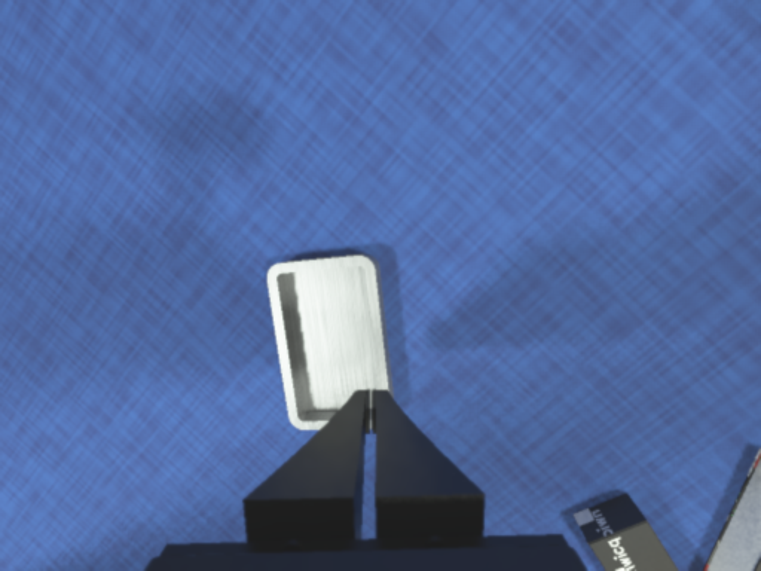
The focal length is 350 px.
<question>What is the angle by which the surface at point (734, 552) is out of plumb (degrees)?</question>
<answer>0 deg.</answer>
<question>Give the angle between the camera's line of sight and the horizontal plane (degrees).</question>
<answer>77 deg.</answer>
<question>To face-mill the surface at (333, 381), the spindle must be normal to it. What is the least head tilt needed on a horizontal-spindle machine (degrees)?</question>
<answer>90 deg.</answer>
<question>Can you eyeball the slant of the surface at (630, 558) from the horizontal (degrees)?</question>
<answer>0 deg.</answer>
